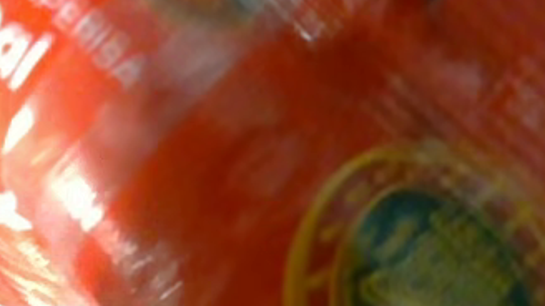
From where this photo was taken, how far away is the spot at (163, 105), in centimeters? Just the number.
6.0
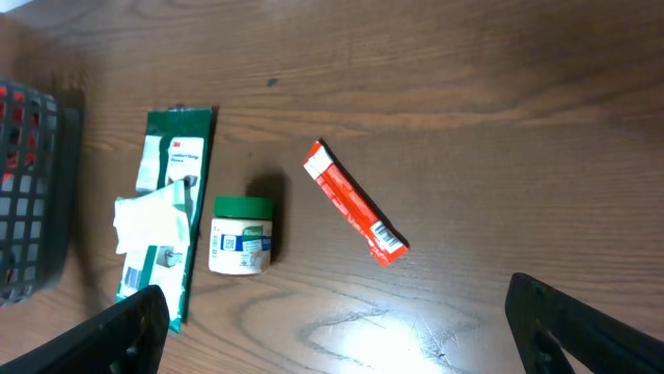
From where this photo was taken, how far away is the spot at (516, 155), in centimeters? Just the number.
30.3
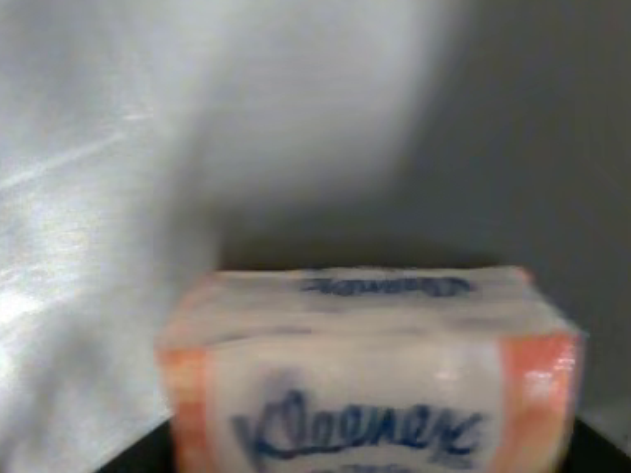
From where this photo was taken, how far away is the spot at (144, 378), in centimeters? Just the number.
9.5
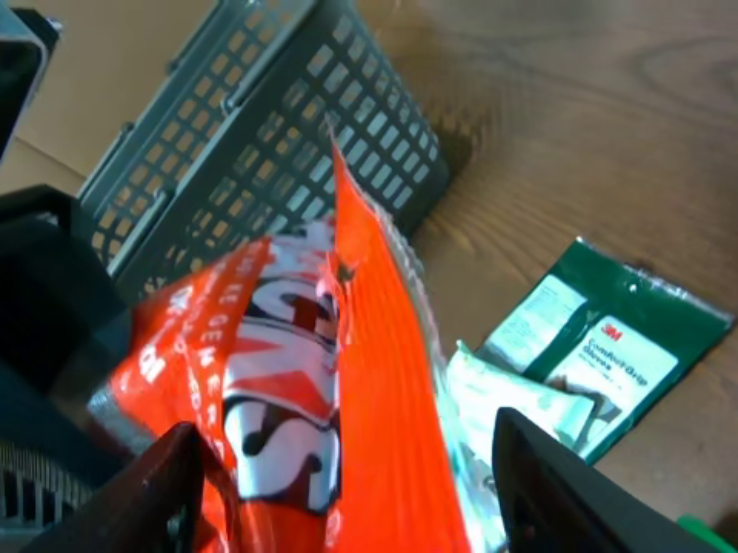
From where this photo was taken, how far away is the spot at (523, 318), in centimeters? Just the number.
45.1
